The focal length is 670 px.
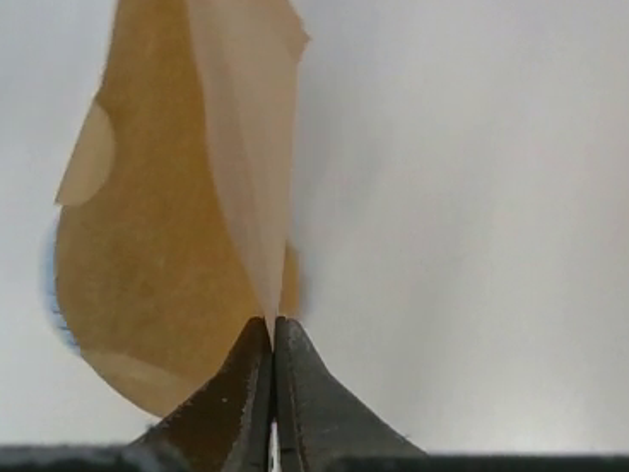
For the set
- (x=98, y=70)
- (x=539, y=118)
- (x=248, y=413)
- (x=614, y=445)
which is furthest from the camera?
(x=98, y=70)

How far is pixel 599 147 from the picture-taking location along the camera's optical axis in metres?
0.463

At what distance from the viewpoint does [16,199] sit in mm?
516

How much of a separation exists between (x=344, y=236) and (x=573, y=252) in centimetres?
15.3

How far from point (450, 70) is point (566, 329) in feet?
0.643

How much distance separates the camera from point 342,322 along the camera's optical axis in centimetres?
46.4

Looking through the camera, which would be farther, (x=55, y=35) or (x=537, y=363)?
(x=55, y=35)

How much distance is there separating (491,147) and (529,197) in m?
0.043

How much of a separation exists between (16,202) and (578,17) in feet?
1.442

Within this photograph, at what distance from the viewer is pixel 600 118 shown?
46.6cm

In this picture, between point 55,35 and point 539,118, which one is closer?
point 539,118

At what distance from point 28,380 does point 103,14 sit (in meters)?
0.294

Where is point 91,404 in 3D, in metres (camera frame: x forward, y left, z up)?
(0.478, 0.164, -0.124)

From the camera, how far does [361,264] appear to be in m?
0.470

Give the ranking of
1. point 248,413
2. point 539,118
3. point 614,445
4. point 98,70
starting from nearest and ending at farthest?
point 248,413 < point 614,445 < point 539,118 < point 98,70

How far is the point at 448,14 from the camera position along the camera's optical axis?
19.47 inches

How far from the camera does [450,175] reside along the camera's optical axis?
18.62 inches

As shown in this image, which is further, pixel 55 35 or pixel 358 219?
pixel 55 35

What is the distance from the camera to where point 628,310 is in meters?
0.441

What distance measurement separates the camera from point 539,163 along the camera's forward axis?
466mm

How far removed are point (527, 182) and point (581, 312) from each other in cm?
9.4

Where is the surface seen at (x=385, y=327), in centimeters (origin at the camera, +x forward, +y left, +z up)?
(46.0, -4.8, -6.3)

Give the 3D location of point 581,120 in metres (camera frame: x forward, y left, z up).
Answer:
(0.468, -0.182, 0.079)
